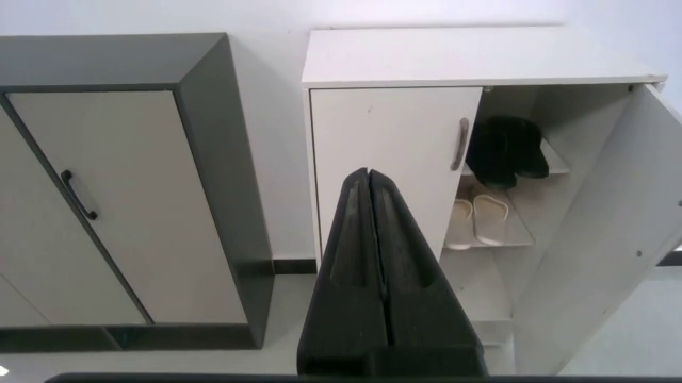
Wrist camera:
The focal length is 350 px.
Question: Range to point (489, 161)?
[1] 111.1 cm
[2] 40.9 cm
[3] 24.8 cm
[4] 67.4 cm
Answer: 4

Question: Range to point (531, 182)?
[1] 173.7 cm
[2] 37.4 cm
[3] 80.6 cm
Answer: 3

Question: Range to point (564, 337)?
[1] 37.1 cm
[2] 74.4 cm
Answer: 2

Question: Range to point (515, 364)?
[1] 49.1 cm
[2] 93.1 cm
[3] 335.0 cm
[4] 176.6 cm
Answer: 2

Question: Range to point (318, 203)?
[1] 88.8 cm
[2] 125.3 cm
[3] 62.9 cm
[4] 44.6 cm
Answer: 3

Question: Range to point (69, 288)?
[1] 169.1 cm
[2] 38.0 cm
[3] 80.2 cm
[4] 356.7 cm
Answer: 3

